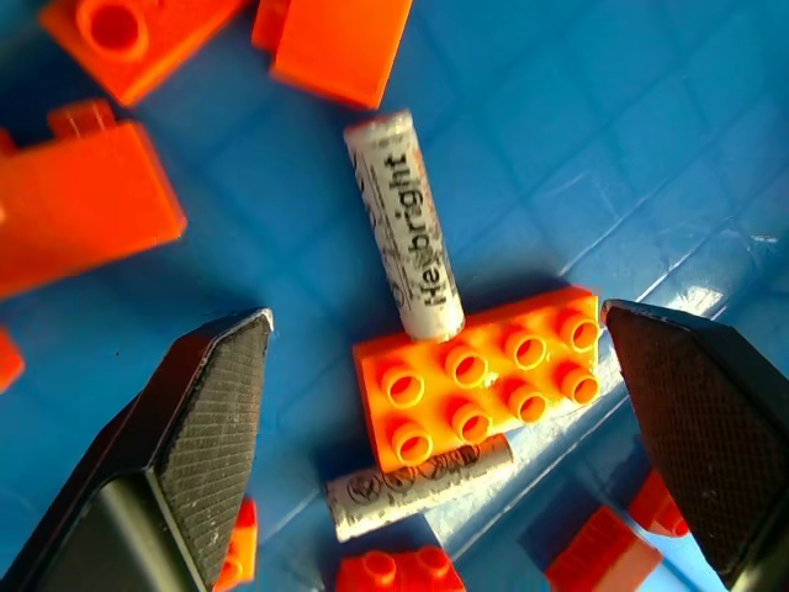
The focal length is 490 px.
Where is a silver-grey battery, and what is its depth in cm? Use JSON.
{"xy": [382, 144], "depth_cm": 8.7}
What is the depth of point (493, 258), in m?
0.114
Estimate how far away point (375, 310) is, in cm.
10.7
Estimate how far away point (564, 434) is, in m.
0.139
